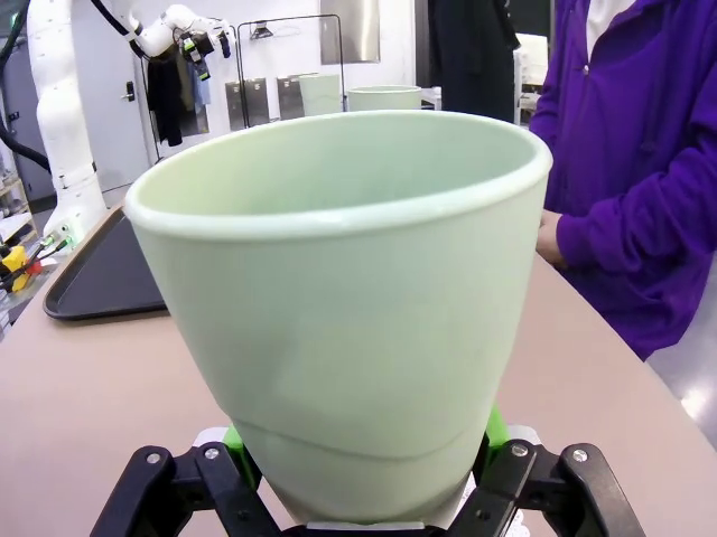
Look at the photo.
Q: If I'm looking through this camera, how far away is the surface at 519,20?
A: About 330.9 cm
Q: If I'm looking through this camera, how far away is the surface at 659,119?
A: About 40.6 cm
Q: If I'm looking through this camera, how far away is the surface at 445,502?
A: About 9.7 cm
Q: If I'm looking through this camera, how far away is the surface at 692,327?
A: About 154.4 cm
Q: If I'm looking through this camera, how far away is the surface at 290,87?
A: About 363.0 cm
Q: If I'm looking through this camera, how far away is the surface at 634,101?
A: About 42.2 cm
